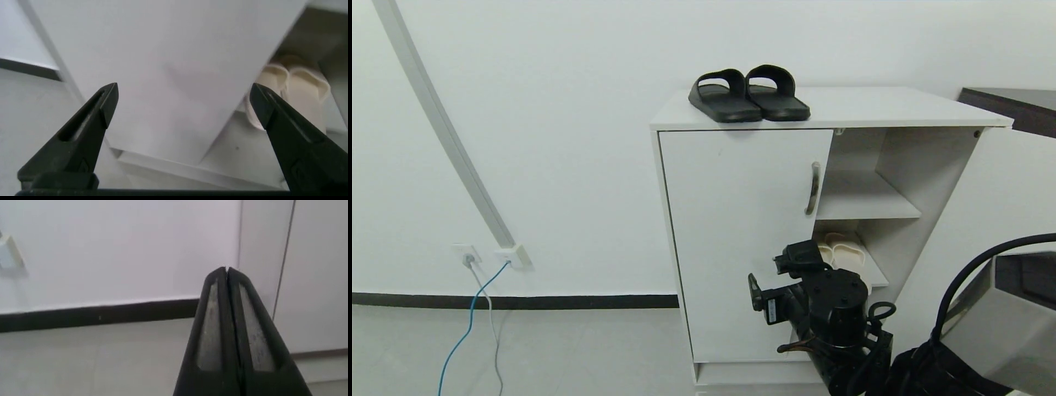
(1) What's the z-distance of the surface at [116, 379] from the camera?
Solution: The distance between the lens and the surface at [116, 379] is 701 millimetres.
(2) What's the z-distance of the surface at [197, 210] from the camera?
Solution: The distance between the lens and the surface at [197, 210] is 618 millimetres.
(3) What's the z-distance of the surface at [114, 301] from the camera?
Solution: The distance between the lens and the surface at [114, 301] is 754 millimetres.
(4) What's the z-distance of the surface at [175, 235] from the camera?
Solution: The distance between the lens and the surface at [175, 235] is 653 millimetres.
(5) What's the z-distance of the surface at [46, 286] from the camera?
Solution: The distance between the lens and the surface at [46, 286] is 722 millimetres.
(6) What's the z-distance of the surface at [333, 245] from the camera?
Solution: The distance between the lens and the surface at [333, 245] is 411 millimetres.
